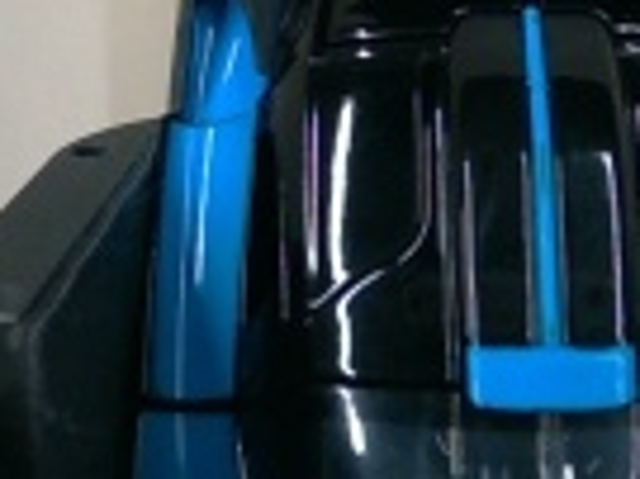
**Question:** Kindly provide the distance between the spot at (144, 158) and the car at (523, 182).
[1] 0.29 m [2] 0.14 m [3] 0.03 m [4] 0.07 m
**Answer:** 3

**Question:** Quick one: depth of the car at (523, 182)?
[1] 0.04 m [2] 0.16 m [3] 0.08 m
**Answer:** 3

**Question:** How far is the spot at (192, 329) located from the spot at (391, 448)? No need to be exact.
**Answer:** 0.02 m

